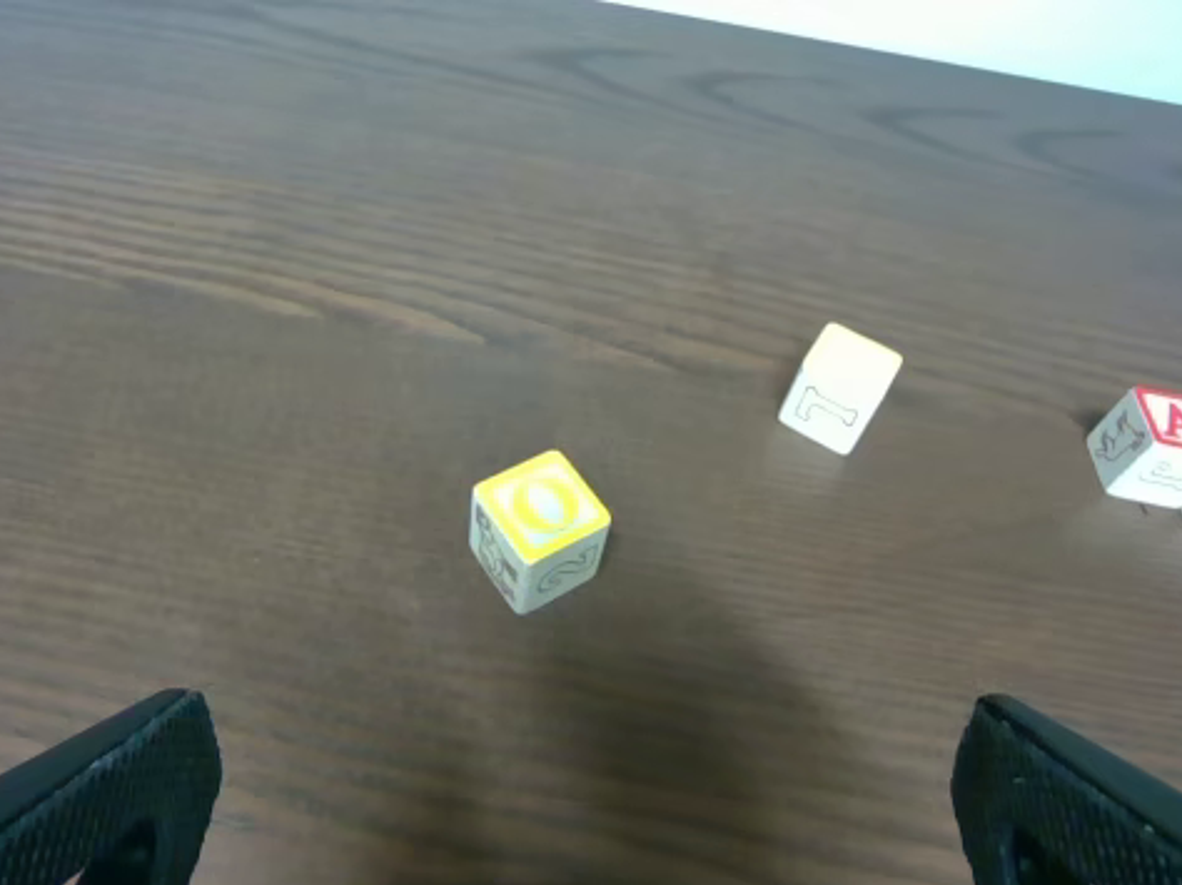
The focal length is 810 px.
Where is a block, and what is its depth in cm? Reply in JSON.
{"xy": [537, 514], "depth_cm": 22.7}
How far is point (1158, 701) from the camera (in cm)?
25.0
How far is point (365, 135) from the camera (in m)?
0.39
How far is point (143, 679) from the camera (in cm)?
21.1
